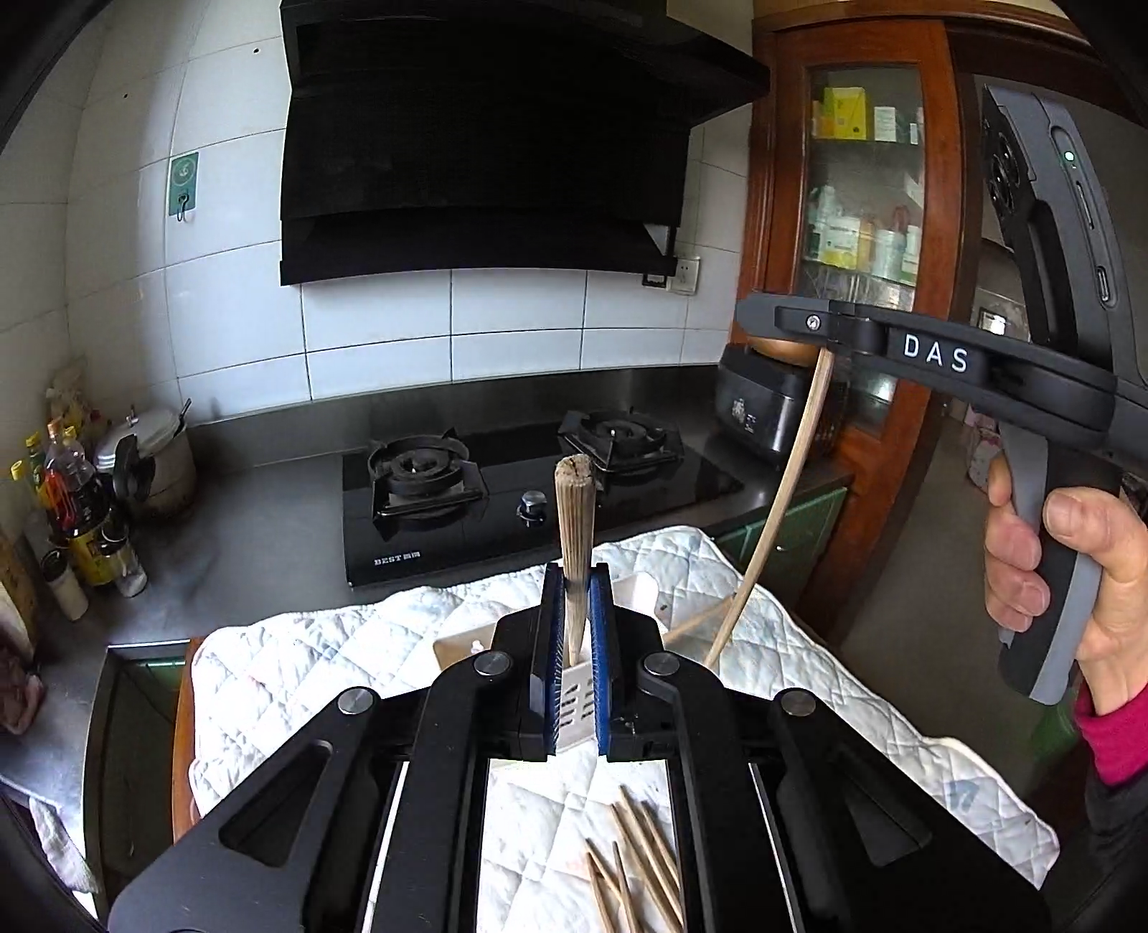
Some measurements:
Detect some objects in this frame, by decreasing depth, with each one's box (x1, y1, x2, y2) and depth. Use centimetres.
black rice cooker: [715, 344, 811, 465], 93.1 cm
black gas stove: [343, 411, 742, 586], 70.7 cm

